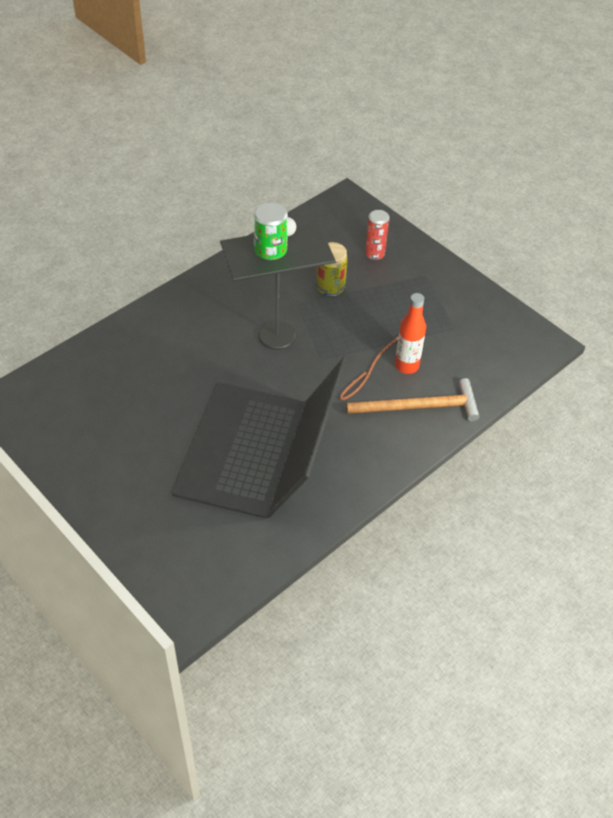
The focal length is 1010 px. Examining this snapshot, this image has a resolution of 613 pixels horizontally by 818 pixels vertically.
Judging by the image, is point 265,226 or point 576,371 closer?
point 265,226

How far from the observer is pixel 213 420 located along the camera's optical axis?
2.35 metres

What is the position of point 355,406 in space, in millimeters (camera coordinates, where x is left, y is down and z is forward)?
(-115, -7, 2366)

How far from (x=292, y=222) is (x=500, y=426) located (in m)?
1.29

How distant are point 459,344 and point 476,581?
789mm

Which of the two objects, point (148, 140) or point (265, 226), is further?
point (148, 140)

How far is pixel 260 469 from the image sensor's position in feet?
7.42

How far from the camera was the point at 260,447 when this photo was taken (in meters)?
2.30

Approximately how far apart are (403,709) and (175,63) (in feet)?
10.15

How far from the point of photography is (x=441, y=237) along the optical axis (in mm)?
3857

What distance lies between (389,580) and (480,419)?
74.8cm

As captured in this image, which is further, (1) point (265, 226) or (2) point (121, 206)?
(2) point (121, 206)

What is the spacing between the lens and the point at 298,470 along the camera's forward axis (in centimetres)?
210.2

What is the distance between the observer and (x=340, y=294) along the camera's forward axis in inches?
103.41

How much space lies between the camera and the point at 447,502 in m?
3.11

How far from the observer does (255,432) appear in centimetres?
232.5

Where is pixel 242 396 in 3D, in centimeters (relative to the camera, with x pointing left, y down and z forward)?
(15.2, -2.9, 239.1)
